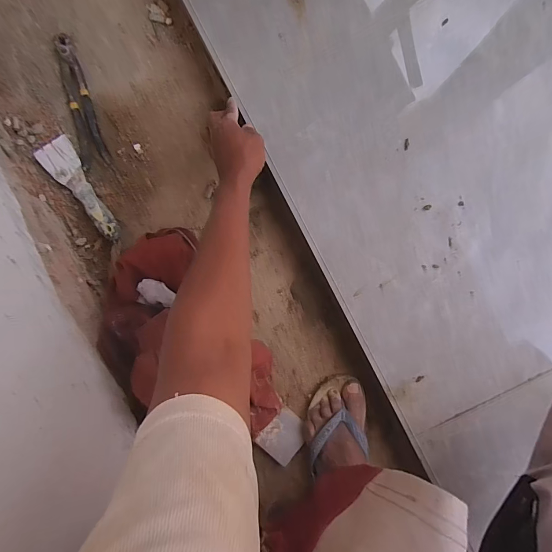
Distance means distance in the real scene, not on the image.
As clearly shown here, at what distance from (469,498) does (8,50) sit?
104.5 centimetres

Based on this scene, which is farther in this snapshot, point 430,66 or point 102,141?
point 102,141

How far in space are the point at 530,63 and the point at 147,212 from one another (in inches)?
25.28

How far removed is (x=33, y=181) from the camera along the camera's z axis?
59.1cm

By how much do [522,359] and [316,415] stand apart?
0.34 metres

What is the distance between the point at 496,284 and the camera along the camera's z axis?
54.5 centimetres

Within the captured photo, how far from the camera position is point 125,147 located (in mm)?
590

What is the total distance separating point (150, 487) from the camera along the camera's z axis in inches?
7.47

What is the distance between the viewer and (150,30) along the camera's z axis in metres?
0.58

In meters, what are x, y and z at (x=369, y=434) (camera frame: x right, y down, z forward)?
(0.165, 0.281, 0.623)

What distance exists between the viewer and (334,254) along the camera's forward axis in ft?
1.80

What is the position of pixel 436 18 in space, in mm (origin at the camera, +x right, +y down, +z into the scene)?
(242, -387, 529)

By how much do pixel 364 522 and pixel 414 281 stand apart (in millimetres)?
413

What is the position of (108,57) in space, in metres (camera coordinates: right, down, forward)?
(-0.280, -0.364, 0.587)

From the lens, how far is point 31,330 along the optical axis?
428 mm

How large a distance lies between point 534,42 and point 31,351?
814 millimetres

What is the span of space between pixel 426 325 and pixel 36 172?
692 millimetres

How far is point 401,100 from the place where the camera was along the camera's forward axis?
53.6cm

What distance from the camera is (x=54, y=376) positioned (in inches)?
16.70
